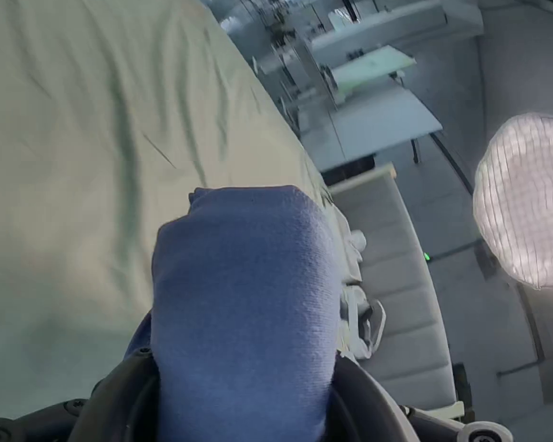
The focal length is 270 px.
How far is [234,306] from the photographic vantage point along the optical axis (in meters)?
0.072

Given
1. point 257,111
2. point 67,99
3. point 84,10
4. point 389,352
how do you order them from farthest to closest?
point 389,352 > point 257,111 > point 84,10 > point 67,99

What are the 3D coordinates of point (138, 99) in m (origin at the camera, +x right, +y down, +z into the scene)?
(-0.170, -0.155, 0.288)

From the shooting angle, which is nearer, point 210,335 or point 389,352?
point 210,335

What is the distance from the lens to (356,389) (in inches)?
2.78

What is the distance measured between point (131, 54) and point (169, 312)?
1.253 ft

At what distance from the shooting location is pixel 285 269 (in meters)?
0.077

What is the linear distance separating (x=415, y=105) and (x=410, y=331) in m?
3.107

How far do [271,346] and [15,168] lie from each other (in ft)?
0.703

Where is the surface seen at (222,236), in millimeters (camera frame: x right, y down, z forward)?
(-16, 5, 81)

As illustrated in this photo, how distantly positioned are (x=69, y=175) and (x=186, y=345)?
19.9cm

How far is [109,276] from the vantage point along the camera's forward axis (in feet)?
0.632

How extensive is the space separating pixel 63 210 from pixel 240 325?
0.190 m

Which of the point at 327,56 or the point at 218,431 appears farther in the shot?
the point at 327,56

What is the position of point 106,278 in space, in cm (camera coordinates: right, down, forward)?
(-13.9, 4.8, 19.0)

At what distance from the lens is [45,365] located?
11.7cm

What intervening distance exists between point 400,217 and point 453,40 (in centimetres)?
653.6

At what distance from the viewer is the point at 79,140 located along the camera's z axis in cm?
19.7

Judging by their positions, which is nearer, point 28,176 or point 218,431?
point 218,431

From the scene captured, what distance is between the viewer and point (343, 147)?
319.5cm

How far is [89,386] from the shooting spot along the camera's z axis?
0.140 metres

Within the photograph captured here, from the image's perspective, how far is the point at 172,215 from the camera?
0.292 metres

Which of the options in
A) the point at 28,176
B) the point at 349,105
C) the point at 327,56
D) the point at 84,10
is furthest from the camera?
the point at 327,56
